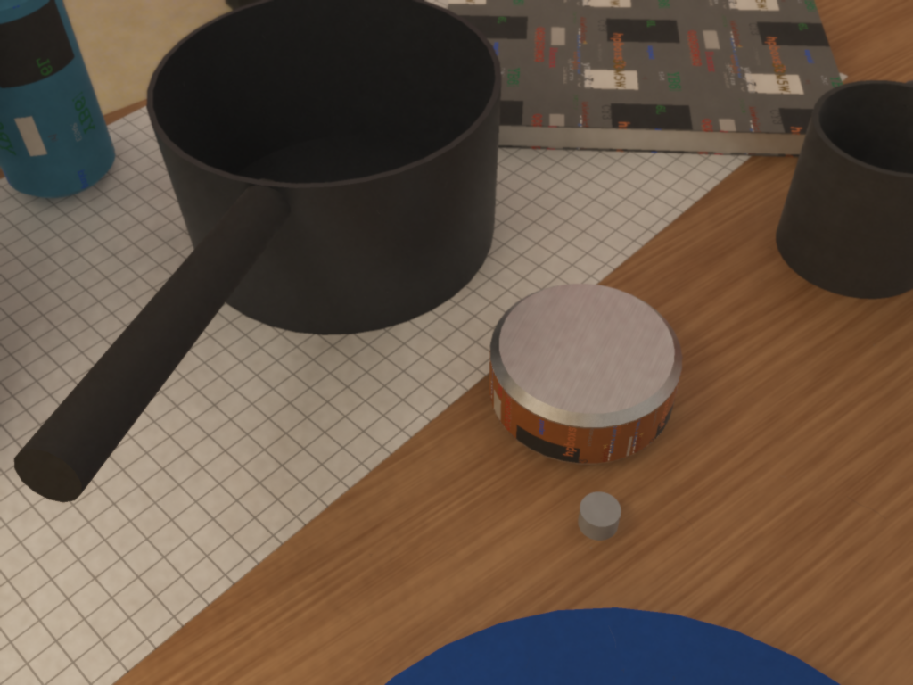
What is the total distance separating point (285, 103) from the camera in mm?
554

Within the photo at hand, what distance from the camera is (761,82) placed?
58.7 cm

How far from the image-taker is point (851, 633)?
36.7cm

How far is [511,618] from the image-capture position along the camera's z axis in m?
0.37

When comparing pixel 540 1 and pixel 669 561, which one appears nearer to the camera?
pixel 669 561

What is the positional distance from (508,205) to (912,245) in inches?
8.22

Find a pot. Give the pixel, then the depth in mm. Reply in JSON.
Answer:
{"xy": [332, 237], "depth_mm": 425}

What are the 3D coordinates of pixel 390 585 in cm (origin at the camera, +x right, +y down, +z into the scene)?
(-2.7, 9.8, 38.4)

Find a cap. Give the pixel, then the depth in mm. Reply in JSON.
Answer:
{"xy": [599, 515], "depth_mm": 391}

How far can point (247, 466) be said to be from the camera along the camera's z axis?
0.42m

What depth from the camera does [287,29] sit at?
1.720 ft

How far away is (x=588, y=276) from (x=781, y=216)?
0.361 ft

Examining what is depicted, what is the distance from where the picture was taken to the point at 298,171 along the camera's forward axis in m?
0.56

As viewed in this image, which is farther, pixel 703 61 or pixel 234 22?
pixel 703 61

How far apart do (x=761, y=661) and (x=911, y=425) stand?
0.15 metres

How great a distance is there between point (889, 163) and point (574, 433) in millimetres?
251

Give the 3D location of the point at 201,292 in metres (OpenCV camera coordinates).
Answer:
(-0.093, -0.018, 0.347)

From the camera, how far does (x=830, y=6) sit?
68.1 cm

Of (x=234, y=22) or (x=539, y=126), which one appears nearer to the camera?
(x=234, y=22)
